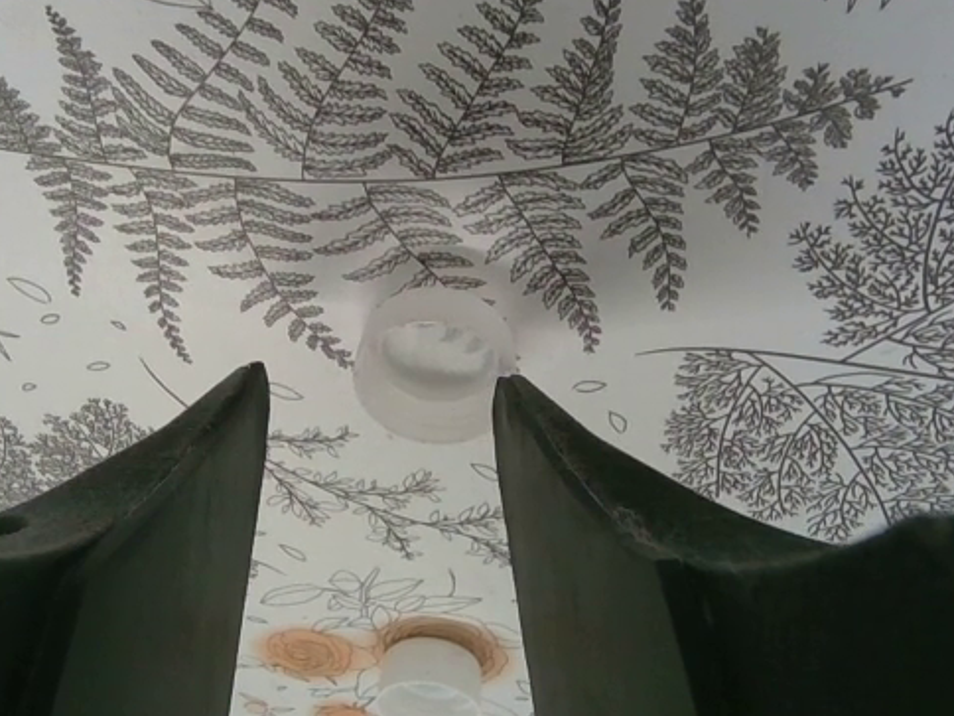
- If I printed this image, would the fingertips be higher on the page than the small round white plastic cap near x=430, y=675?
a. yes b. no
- a. yes
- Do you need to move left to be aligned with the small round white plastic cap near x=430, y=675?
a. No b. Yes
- a. No
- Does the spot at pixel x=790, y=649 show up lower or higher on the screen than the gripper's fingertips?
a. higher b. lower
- b. lower
